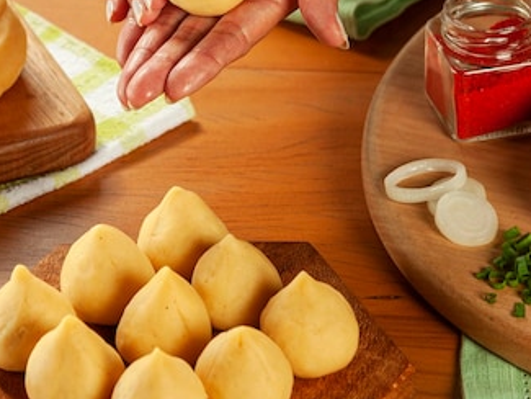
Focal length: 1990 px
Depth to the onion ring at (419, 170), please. I'd estimate 102.7 centimeters.
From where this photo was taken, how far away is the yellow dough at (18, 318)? 89.8 centimeters or so.
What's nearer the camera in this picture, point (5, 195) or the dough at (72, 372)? That would be the dough at (72, 372).
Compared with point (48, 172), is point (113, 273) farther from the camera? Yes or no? No
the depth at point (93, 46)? 119.1 centimeters from the camera.
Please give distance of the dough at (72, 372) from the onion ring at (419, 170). Roughly 24.7 centimeters in a straight line.
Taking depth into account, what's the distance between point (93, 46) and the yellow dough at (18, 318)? Just about 32.1 centimeters.
